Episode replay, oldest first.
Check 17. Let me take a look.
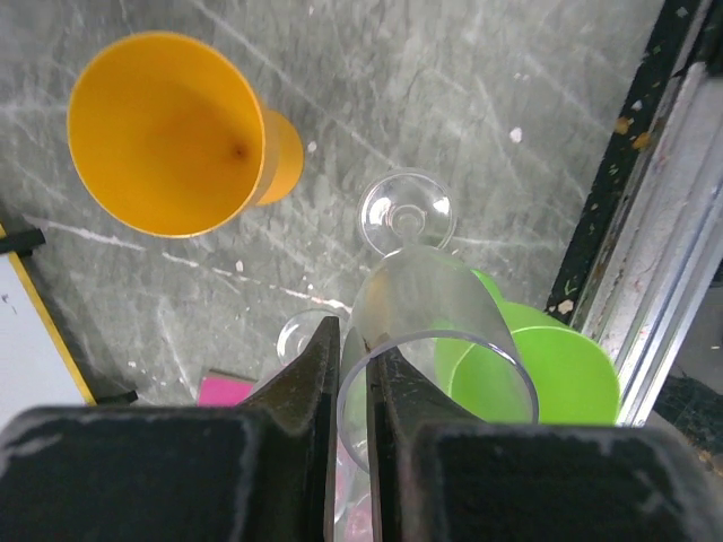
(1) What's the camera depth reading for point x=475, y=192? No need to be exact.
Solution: about 353 mm
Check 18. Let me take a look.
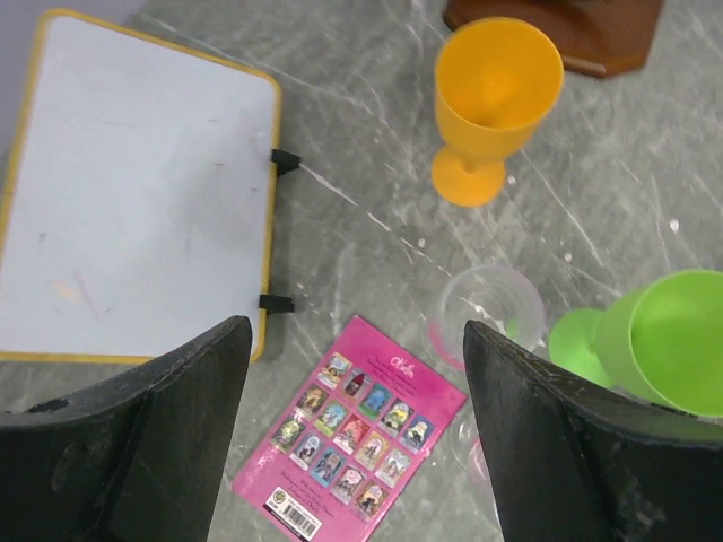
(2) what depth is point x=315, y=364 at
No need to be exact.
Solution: about 429 mm
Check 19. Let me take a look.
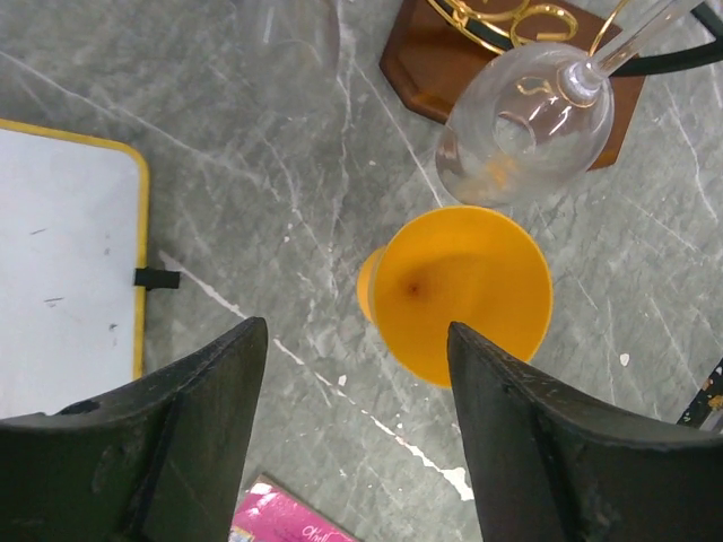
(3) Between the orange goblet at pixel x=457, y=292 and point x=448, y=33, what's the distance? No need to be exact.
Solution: about 224 mm
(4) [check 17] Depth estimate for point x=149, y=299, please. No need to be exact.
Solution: about 365 mm
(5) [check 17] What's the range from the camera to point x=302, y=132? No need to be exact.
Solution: about 342 mm
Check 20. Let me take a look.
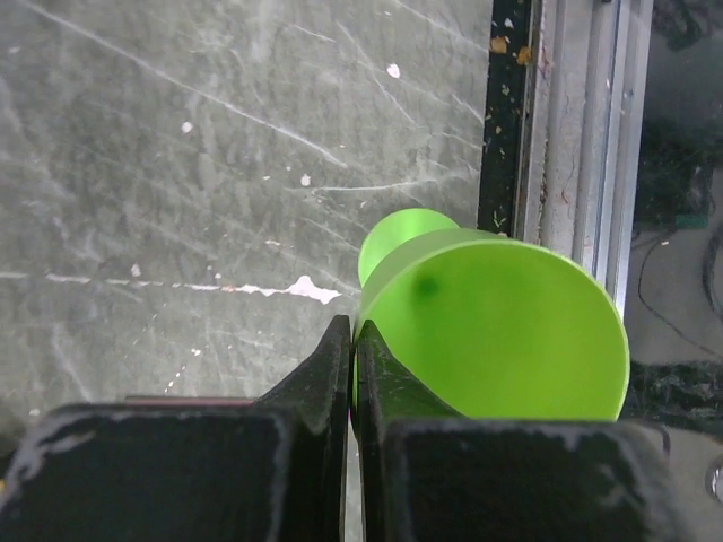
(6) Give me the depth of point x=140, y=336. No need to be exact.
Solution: about 327 mm
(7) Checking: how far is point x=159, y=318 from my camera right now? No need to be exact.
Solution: about 327 mm
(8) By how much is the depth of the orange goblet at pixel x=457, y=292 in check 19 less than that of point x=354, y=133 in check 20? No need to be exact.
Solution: 59 mm
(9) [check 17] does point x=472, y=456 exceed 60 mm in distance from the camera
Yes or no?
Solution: no
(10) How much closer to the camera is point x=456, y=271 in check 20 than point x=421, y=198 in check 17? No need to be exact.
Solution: 160 mm
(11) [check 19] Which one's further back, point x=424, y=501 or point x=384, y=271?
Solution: point x=424, y=501
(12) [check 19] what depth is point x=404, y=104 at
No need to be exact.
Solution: about 365 mm
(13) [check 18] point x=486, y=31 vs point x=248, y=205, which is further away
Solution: point x=248, y=205
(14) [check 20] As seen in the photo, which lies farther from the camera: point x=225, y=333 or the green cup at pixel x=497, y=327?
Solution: point x=225, y=333
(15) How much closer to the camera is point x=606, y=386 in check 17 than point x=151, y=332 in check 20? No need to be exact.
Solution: 117 mm
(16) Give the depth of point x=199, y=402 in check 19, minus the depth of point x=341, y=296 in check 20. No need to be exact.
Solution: -247 mm
